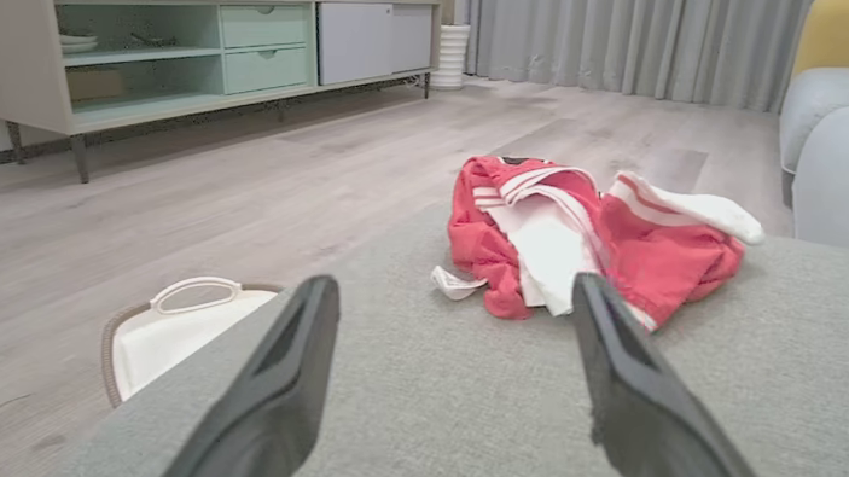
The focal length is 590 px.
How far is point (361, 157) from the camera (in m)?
2.051
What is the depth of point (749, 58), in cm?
339.0
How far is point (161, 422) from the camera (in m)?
0.288
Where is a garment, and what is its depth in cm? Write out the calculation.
Location: (540, 230)
Edge pixels: (448, 228), (735, 270)
Size in pixels = √((735 − 448)² + (270 − 228)²) = 290 px
Physical size ≈ 18.4 cm
Depth = focal length × physical size / size in pixels = 590 × 18.4 / 290 = 37.4 cm
